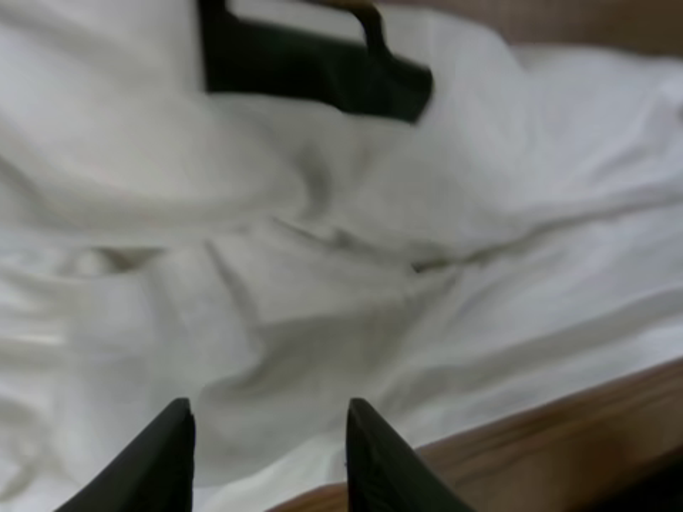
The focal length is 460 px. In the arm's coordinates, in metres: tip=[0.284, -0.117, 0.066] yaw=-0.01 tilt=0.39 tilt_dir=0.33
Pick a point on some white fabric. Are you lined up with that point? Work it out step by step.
White fabric: at (117, 242)
Spot straight below the gripper: (189, 282)
Error right in the image ≈ -0.023 m
Error up in the image ≈ 0.017 m
Image right, in the arm's axes = (cos(yaw), sin(yaw)) = (cos(-0.01), sin(-0.01)) = (1.000, -0.010)
Image up, in the arm's axes = (-sin(yaw), cos(yaw)) = (0.010, 1.000)
Move = error right × image right + error up × image up = -0.023 × (1.000, -0.010) + 0.017 × (0.010, 1.000) = (-0.023, 0.017) m
Target = tip + move = (0.284, -0.117) + (-0.023, 0.017) = (0.261, -0.100) m
Length of the move = √((-0.023)² + 0.017²) = 0.029 m
Lined up (within 0.02 m)? 0.029 ≥ 0.02, so no
